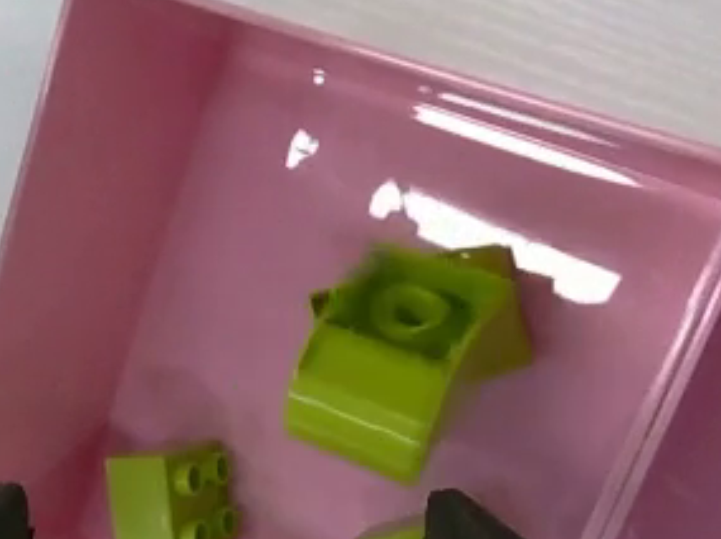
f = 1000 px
Operator: What distance separates the surface at 56,294 from the camera in inches? No need to be exact.
Robot: 10 inches.
Operator: How far apart are the surface at 636,36 and the surface at 302,72 in real space, point to point in inches? No need to be exact.
Robot: 3 inches.
Operator: Depth estimate for the surface at 560,388, please. Measure in inches. No need to be exact.
Robot: 10 inches.
Operator: The surface at 302,72 — depth in inches? No need to be exact.
Robot: 11 inches.
Operator: Please tell me the depth of the surface at 550,178 as seen from the camera. Measure in inches. No need to be exact.
Robot: 10 inches.
Operator: From the camera, how far is the surface at 636,36 in inches? No need to be exact.
Robot: 10 inches.
Operator: Depth to the surface at 588,423, please. Measure in inches. No need to be exact.
Robot: 10 inches.
Operator: how far between the surface at 550,178 and the surface at 56,294
Measure in inches. No need to be exact.
Robot: 5 inches.
